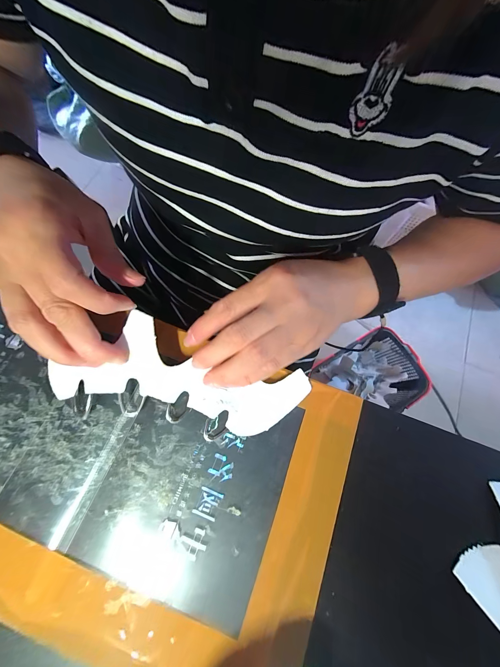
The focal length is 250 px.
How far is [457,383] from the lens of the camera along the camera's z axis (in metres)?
0.980

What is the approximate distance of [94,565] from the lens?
0.527 ft

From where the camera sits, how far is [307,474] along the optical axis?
0.185 metres

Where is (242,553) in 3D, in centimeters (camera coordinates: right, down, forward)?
(-0.5, 14.5, 16.6)

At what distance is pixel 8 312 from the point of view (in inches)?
5.67

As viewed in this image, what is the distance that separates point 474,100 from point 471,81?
1.2 cm

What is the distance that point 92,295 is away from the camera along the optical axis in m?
0.146

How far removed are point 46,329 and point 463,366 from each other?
1280 mm

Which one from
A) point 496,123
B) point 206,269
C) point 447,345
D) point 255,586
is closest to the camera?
point 496,123

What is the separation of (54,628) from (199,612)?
0.282ft

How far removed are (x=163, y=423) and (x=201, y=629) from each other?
122mm

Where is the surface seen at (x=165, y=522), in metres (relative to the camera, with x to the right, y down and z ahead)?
(-0.057, 0.127, 0.170)

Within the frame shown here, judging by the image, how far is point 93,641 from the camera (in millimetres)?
150

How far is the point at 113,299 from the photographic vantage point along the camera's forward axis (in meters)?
0.157

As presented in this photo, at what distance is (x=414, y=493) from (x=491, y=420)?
39.63 inches

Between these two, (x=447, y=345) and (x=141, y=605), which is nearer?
(x=141, y=605)

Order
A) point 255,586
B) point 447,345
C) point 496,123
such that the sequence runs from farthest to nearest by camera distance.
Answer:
point 447,345 → point 255,586 → point 496,123

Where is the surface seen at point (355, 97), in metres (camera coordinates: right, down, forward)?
(0.056, -0.126, 0.135)

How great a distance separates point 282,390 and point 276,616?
138 mm

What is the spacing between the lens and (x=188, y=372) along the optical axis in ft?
0.626

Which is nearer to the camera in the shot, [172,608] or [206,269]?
[172,608]

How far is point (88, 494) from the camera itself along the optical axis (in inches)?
6.84

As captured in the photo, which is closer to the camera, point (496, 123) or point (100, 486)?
point (496, 123)
